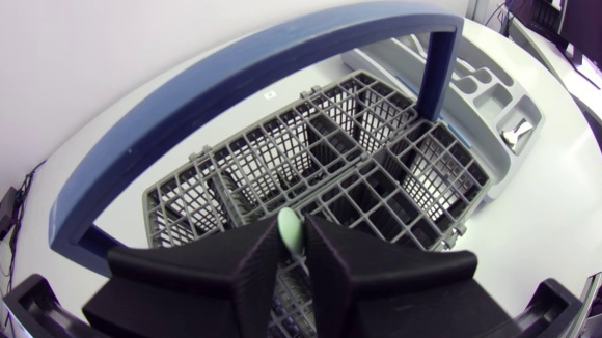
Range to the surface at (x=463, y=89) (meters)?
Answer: 0.307m
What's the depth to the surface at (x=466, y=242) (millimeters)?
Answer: 214mm
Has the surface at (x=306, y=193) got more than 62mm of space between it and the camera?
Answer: Yes
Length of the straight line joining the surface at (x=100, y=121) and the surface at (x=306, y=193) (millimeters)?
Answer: 580mm
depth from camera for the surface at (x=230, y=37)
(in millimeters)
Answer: 504mm
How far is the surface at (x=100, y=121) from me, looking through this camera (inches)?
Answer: 16.3in
